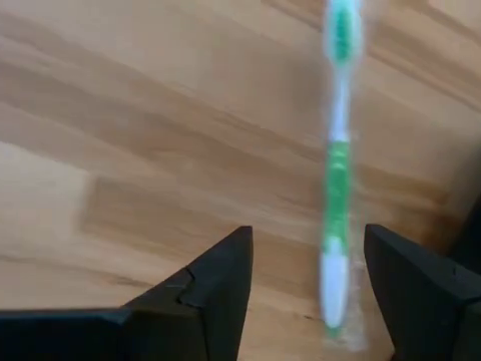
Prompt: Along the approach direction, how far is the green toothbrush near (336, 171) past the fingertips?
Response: 5.6 centimetres or so.

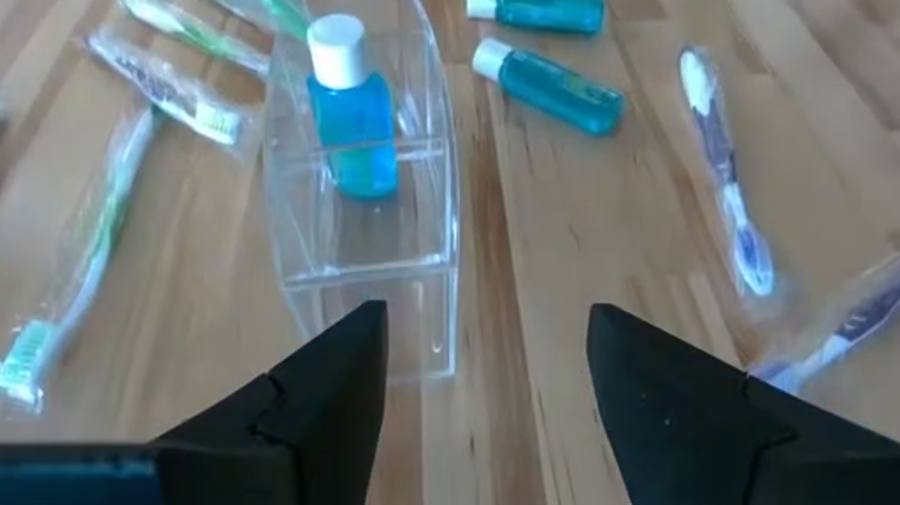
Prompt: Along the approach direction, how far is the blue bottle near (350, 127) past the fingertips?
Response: 15.6 centimetres or so.

